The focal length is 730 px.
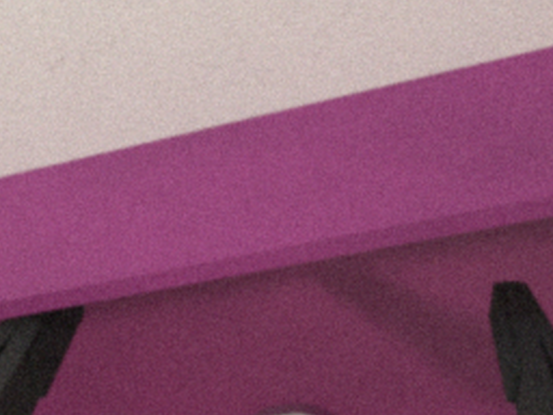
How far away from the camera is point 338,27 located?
5.55 inches

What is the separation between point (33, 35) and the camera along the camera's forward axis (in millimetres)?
158

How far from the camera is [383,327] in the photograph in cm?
17.0

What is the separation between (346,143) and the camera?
0.12 metres

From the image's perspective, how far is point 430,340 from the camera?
16.9cm
